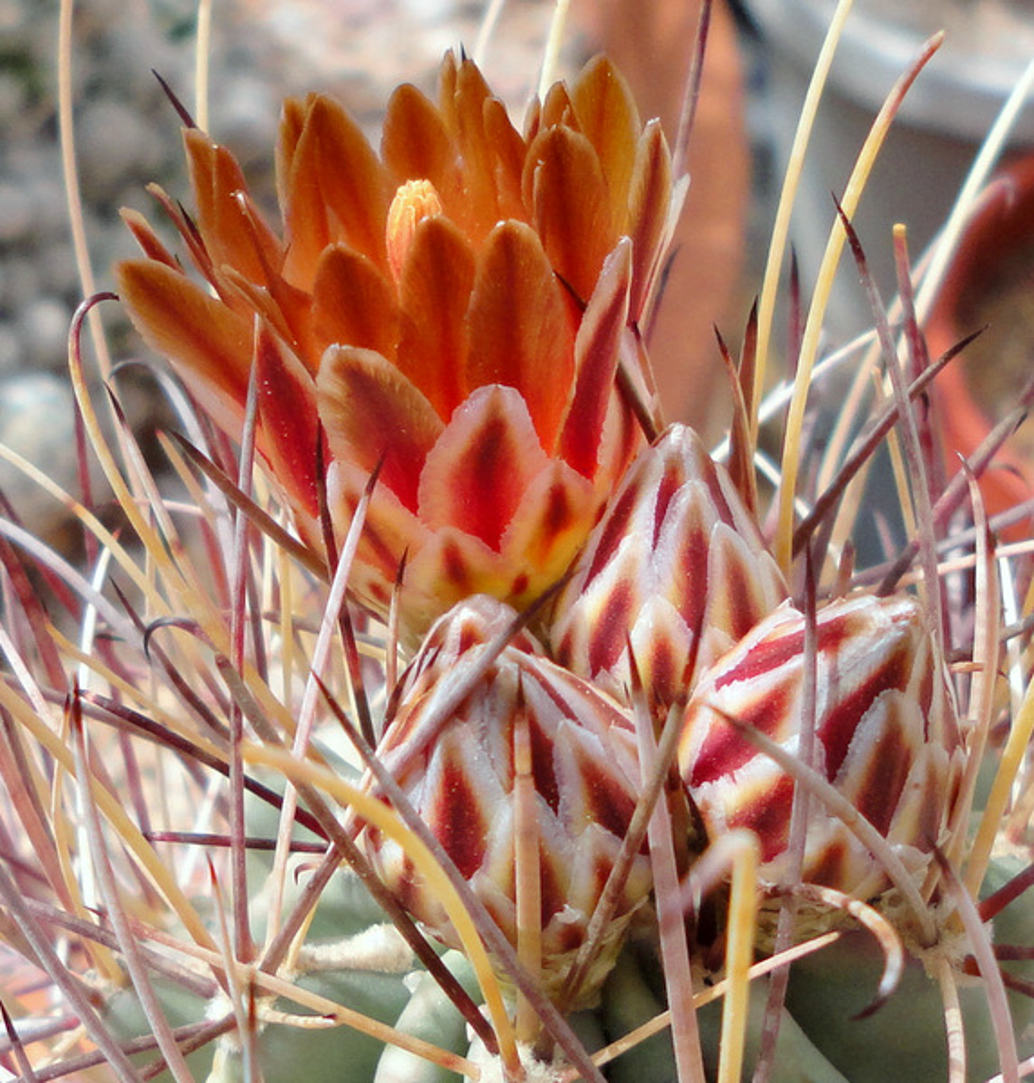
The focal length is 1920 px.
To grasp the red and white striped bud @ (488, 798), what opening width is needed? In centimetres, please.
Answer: 1.5 cm
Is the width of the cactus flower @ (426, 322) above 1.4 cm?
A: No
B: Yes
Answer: B: Yes
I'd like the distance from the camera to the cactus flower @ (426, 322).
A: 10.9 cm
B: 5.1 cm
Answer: A: 10.9 cm
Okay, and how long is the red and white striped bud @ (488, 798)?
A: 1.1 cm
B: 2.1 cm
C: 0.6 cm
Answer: B: 2.1 cm
